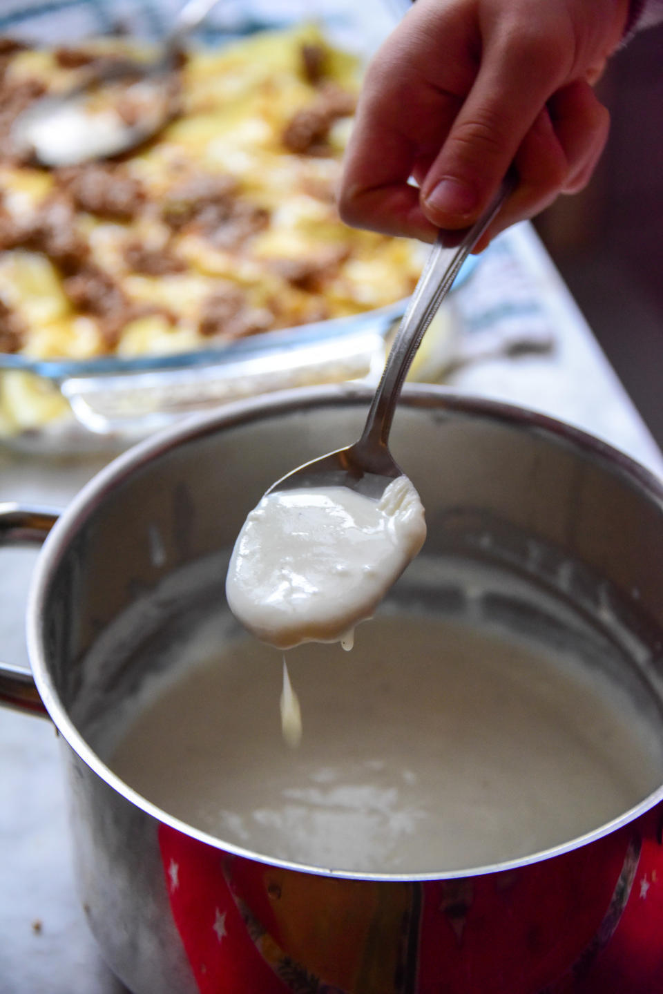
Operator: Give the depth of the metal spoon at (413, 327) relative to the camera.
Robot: 38.1 centimeters
